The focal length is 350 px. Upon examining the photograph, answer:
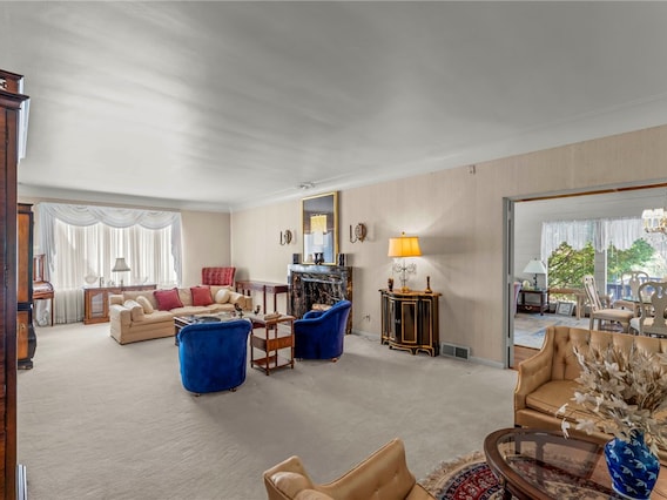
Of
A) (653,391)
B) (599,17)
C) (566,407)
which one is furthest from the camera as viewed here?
(566,407)

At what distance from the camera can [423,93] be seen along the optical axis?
9.63 ft

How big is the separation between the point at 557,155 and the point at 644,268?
594cm

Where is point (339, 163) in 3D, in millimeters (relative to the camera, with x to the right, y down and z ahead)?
(89, -1307, 5260)

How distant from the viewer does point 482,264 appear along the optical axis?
15.2ft

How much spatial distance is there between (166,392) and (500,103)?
438 centimetres

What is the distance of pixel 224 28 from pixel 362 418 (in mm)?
3116

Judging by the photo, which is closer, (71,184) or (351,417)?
(351,417)

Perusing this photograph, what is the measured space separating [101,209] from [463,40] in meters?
8.06

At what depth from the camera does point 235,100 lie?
9.84ft

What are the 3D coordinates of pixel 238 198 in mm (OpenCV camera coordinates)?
(-2338, -1256, 8453)

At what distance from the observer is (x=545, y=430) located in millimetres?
2312

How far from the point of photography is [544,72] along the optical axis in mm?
2651

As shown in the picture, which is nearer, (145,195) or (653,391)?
(653,391)

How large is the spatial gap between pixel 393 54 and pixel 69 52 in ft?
6.96

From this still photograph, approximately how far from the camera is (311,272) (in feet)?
22.5

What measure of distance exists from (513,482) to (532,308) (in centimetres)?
808

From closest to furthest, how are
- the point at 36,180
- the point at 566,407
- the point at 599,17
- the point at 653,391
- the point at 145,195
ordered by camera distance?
the point at 653,391, the point at 599,17, the point at 566,407, the point at 36,180, the point at 145,195

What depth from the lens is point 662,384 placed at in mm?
1453

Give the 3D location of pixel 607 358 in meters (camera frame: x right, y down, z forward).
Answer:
(1.25, 0.50, 1.63)

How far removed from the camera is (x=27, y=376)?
4040mm

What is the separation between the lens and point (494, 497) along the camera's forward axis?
2126 millimetres

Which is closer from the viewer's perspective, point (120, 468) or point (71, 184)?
point (120, 468)
